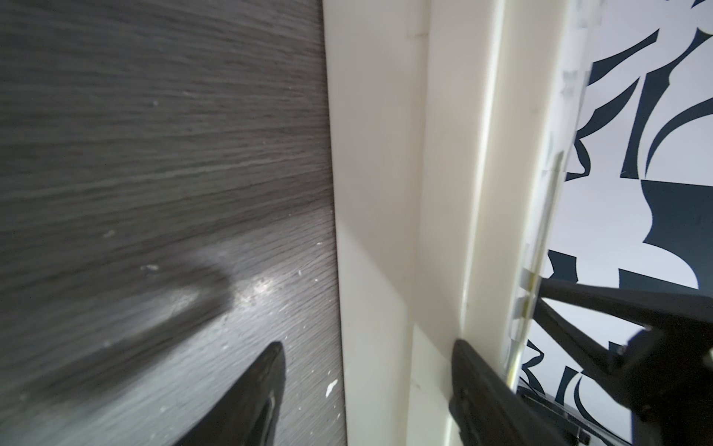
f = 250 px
[request] Need depth of pixel 475,68 from the camera. Tell me briefly.
[reply] Along the camera's viewing axis, pixel 475,68 is 0.067 meters out.
[request] Could you check if pixel 603,194 is closer to the camera than 0.2 meters? Write 1 for yes and 0 for no.
[reply] 0
[request] Checking: how far is pixel 470,195 from pixel 95,220? Tell me briefly.
[reply] Straight-line distance, pixel 470,195 to pixel 95,220: 0.109 meters.
[request] Are the camera and pixel 95,220 less than 0.03 meters apart? Write 1 for yes and 0 for no.
[reply] 0
[request] How far off is pixel 470,195 from whoever took this picture? Tell me briefly.
[reply] The z-distance from the camera to pixel 470,195 is 0.078 meters.
[request] At what distance from the camera does pixel 484,407 appear? Tell me briefly.
[reply] Measured from the camera, pixel 484,407 is 0.071 meters away.
